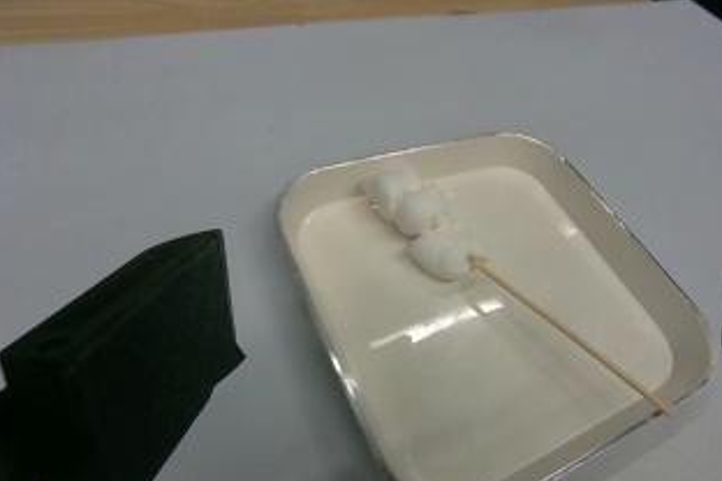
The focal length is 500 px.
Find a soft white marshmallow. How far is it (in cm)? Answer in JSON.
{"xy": [443, 248], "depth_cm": 21.5}
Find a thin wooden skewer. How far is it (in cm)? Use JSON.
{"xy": [475, 262], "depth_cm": 21.5}
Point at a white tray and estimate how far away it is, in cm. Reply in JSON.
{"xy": [489, 408], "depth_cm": 18.7}
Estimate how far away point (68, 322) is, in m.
0.059
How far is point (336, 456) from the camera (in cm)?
16.7
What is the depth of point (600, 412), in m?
0.195
